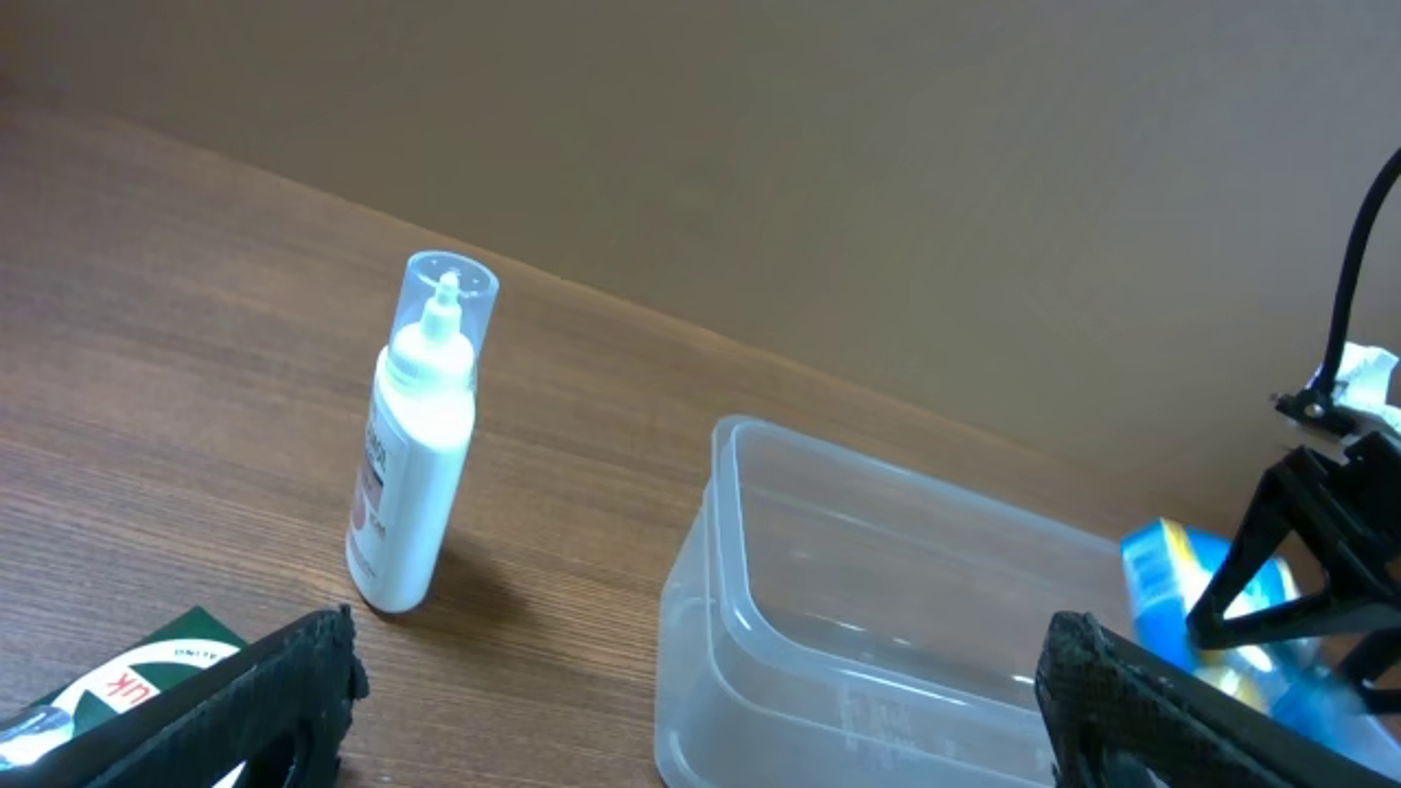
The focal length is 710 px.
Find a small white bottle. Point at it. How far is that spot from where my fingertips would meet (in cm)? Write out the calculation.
Where the fingertips would meet: at (696, 647), depth: about 9.5 cm
Small white bottle: at (421, 423), depth: about 23.5 cm
Forward = object depth - fingertip depth = 23.5 - 9.5 = 14.0 cm
Right of the fingertips: about -9.3 cm
Down from the fingertips: about -2.5 cm
Straight-line distance = sqrt(forward^2 + right^2 + down^2) = sqrt(14.0^2 + (-9.3)^2 + (-2.5)^2) = 17.0 cm
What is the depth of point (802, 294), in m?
0.617
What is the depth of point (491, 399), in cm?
42.4
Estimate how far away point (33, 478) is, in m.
0.267
